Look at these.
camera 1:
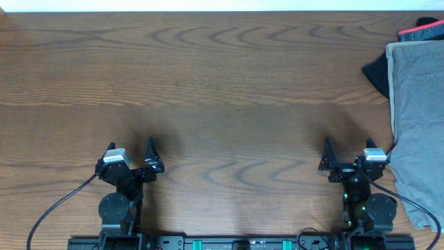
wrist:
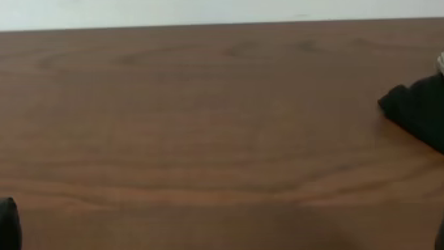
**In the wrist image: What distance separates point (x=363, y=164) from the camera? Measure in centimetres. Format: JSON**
{"estimate_cm": 35.6}

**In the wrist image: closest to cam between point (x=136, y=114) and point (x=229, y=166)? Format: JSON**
{"estimate": "point (x=229, y=166)"}

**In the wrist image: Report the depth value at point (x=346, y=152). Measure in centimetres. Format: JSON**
{"estimate_cm": 36.9}

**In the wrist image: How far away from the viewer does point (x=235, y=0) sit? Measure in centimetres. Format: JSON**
{"estimate_cm": 57.8}

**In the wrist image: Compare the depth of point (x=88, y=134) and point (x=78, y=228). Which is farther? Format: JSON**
{"estimate": "point (x=88, y=134)"}

